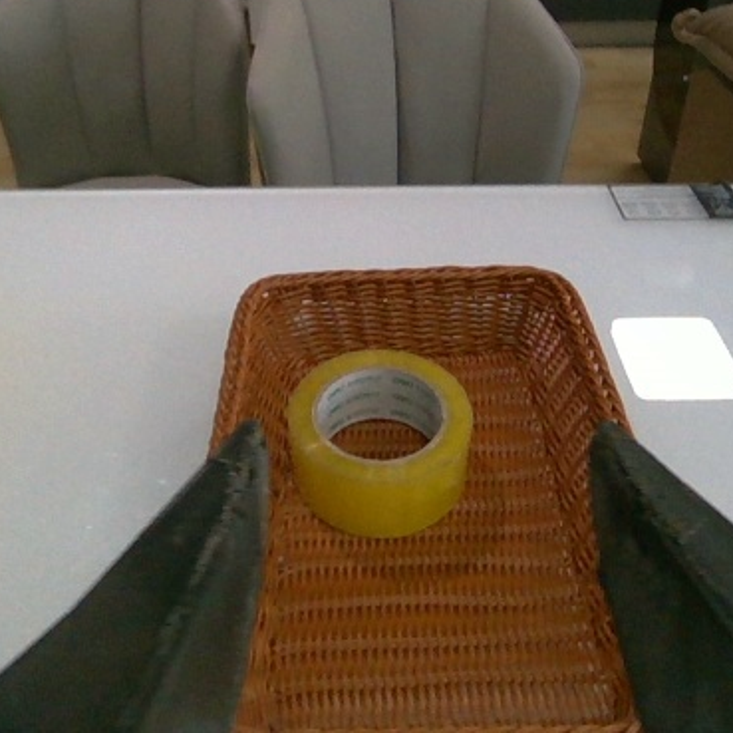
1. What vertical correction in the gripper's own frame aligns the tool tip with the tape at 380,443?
Move 29.6 cm down.
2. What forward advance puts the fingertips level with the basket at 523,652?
The basket at 523,652: 17.8 cm.
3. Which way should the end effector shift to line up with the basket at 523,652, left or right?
That's right.
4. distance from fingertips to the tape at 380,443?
I'd put it at 43.6 cm.
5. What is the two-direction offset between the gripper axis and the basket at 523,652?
Shift 7.5 cm right and 31.0 cm down.
